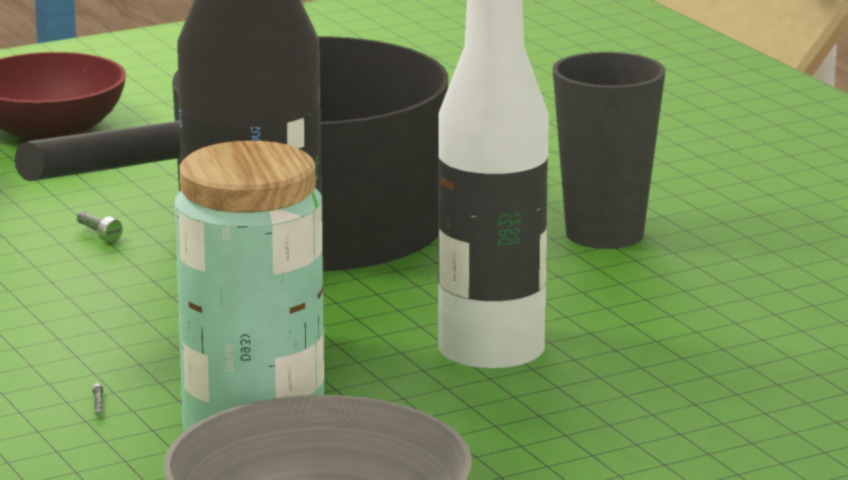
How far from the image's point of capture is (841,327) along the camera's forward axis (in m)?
1.629

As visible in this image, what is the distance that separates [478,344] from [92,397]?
21.4cm

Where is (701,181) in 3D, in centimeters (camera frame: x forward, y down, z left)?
(185.0, -3.8, -18.1)

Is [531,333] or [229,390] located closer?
[229,390]

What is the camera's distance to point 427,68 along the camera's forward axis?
1.786 meters

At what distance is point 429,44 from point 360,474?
73.2cm

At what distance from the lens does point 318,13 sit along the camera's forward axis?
7.187 ft

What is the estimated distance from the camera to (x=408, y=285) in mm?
1687

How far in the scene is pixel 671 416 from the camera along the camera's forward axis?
1.519m

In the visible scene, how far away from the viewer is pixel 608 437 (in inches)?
58.86

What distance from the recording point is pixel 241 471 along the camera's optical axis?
142.9 centimetres

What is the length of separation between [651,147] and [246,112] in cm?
32.6

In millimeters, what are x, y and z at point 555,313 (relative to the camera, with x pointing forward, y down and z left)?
(1648, 43, -76)

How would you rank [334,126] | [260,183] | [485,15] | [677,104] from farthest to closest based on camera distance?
[677,104]
[334,126]
[485,15]
[260,183]

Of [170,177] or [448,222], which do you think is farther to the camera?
[170,177]

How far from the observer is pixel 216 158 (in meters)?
1.451

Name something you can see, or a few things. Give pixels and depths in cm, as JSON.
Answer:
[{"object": "bolt", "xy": [103, 227], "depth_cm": 174.2}]

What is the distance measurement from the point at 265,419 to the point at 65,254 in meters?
0.327
